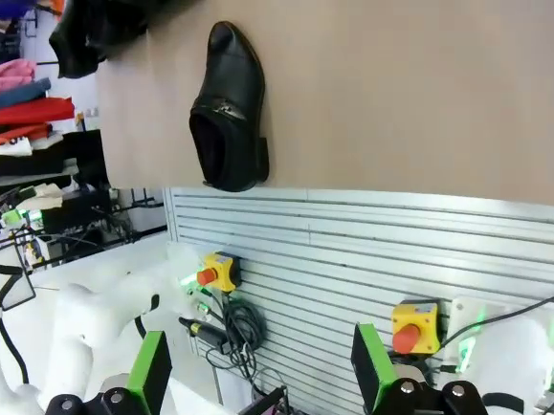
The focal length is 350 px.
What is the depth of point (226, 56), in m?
0.47
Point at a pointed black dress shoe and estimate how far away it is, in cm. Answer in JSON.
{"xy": [227, 110], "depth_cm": 46.1}
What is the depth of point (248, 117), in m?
0.47
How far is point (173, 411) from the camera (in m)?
1.19
